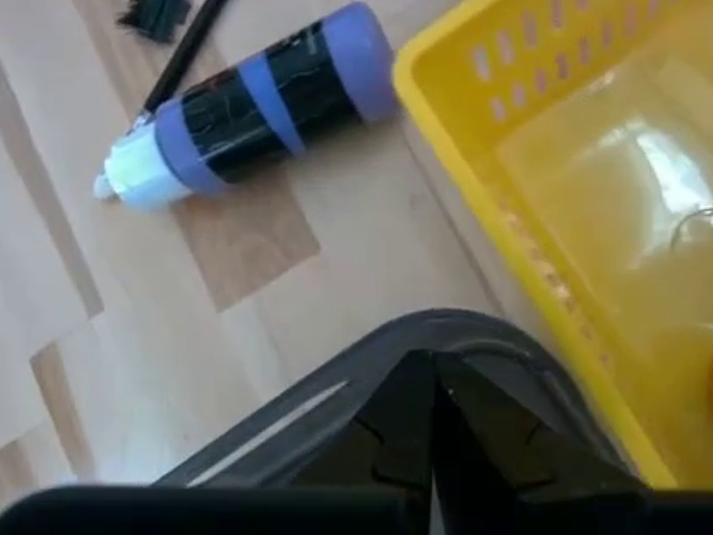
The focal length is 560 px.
Straight-line distance, the small yellow basket at <671, 112> to the purple paint bottle at <312, 86>: 10 centimetres.
The z-distance from the camera to the small yellow basket is 16 centimetres.
From where the picture was taken, the purple paint bottle is about 16 centimetres away.
The true width of the purple paint bottle is 3 centimetres.
